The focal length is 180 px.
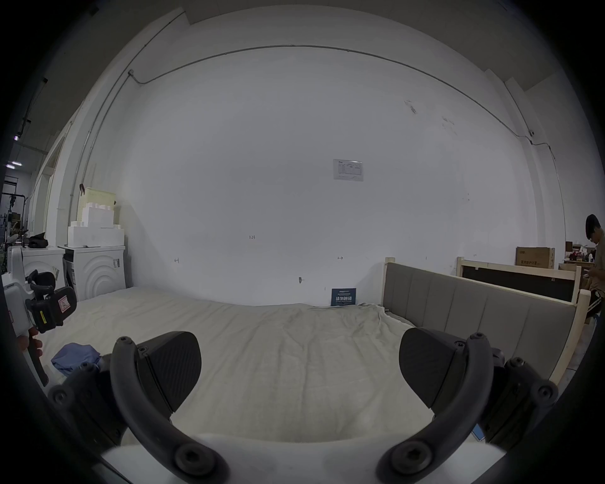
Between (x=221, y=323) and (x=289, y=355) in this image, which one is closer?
(x=289, y=355)

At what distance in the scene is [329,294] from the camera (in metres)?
1.21

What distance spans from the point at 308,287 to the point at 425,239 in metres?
1.01

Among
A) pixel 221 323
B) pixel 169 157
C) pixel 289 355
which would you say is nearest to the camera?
pixel 289 355

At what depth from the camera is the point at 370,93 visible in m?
1.22

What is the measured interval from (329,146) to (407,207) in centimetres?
75.6

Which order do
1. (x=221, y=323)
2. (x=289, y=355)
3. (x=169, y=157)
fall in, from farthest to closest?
(x=169, y=157)
(x=221, y=323)
(x=289, y=355)

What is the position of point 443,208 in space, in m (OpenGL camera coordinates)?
(1.225, 0.294, -1.231)

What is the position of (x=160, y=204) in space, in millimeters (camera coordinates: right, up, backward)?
(-1206, 320, -1179)

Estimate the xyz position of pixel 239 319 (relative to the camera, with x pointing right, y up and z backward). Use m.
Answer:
(-0.349, -0.418, -0.882)

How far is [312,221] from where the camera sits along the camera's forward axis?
1.21 meters

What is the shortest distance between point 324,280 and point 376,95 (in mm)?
1735

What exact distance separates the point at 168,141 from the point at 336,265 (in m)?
1.84

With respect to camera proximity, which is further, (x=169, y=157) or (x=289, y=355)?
(x=169, y=157)

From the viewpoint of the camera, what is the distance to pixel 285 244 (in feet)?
3.96

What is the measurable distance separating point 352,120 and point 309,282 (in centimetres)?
132.5

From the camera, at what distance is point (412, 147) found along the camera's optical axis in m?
1.23

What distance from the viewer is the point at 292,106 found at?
119.8 cm

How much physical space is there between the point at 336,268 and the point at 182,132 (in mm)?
1758

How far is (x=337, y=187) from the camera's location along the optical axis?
3.982 ft

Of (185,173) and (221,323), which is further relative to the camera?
(185,173)

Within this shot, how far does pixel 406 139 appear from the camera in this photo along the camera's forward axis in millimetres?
1226

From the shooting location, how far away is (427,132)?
4.040 ft
